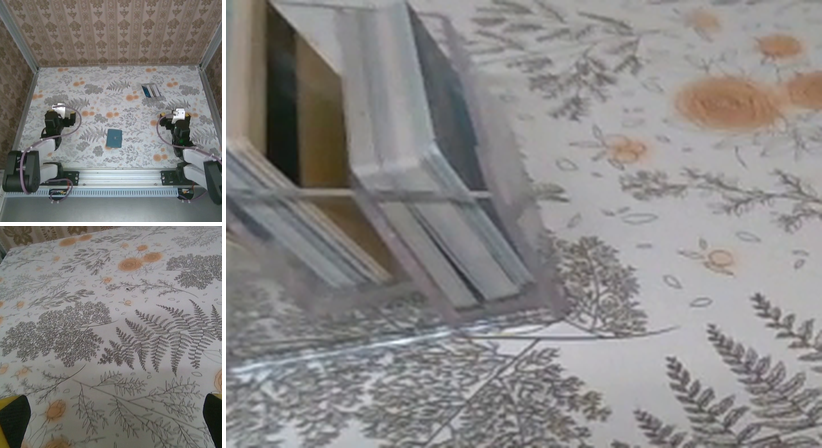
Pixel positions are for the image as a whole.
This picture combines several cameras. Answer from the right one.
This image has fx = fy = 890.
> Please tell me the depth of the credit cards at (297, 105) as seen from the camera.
0.254 m
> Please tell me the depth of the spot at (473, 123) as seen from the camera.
0.260 m
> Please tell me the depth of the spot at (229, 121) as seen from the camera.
0.221 m
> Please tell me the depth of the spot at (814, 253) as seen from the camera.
0.274 m
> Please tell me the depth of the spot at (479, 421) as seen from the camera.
0.230 m
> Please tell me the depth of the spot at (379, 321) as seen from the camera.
0.257 m
